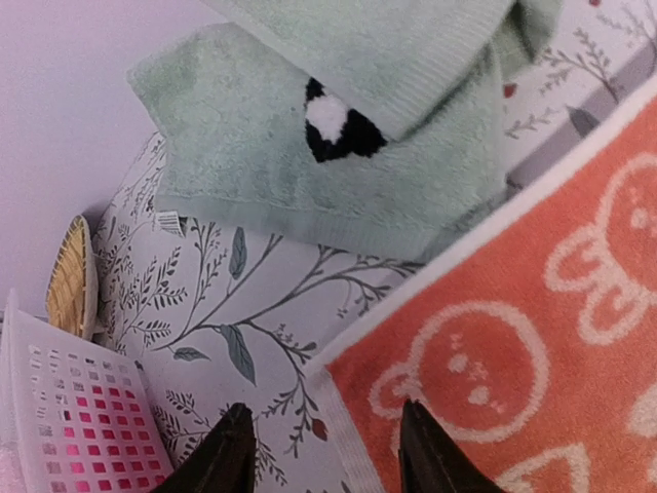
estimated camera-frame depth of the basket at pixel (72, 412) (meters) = 0.14
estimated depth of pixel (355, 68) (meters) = 0.13
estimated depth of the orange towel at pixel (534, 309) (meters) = 0.10
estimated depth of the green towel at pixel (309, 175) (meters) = 0.16
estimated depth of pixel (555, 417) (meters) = 0.09
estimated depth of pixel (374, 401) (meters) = 0.13
